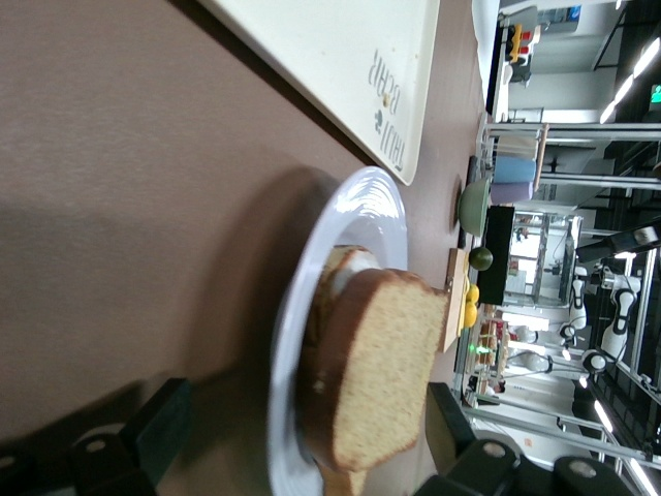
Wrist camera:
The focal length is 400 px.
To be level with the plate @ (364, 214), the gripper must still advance 3.8 inches.
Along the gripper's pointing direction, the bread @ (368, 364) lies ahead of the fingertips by 1.5 inches.
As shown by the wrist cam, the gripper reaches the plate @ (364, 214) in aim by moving up.
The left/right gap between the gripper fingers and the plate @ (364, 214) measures 1.2 inches right.
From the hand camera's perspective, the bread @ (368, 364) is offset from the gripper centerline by 0.1 inches up.
